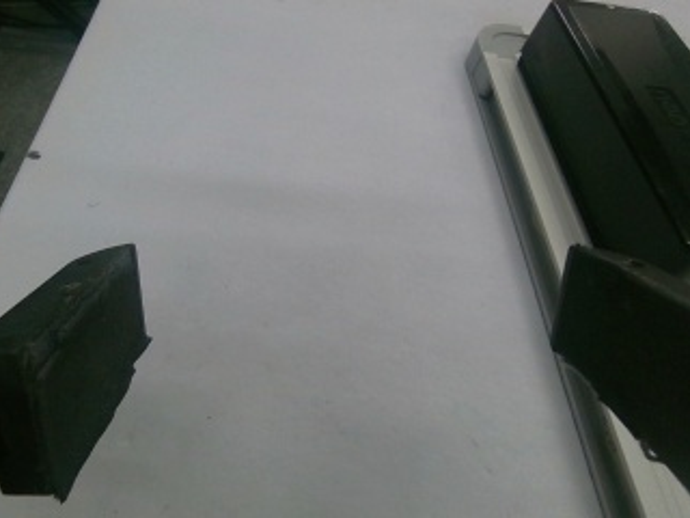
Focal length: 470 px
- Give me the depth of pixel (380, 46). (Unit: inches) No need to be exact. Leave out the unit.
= 9
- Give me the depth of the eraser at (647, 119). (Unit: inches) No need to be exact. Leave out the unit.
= 6
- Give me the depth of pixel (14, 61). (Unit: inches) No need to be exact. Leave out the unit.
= 39
